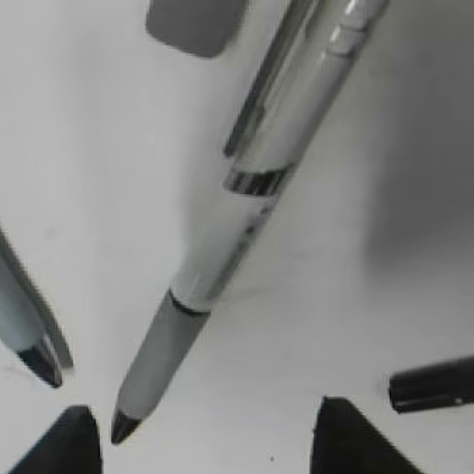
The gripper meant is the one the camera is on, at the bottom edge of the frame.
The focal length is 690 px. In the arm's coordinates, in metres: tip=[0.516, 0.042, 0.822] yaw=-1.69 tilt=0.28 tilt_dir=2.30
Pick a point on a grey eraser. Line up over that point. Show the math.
Grey eraser: at (194, 21)
Spot straight below the gripper: (244, 294)
Offset right in the picture: about -0.010 m
Offset up in the picture: about 0.061 m
Picture right, in the arm's axes = (cos(yaw), sin(yaw)) = (cos(-1.69), sin(-1.69)) = (-0.119, -0.993)
Picture up, in the arm's axes = (-sin(yaw), cos(yaw)) = (0.993, -0.119)
Move = offset right * picture right + offset up * picture up = -0.010 * (-0.119, -0.993) + 0.061 * (0.993, -0.119) = (0.062, 0.003) m
New position = tip + move = (0.516, 0.042) + (0.062, 0.003) = (0.578, 0.045) m
Distance to move = sqrt(0.062^2 + 0.003^2) = 0.062 m
Lined up to begin with (within 0.02 m)? 0.062 >= 0.02, so no
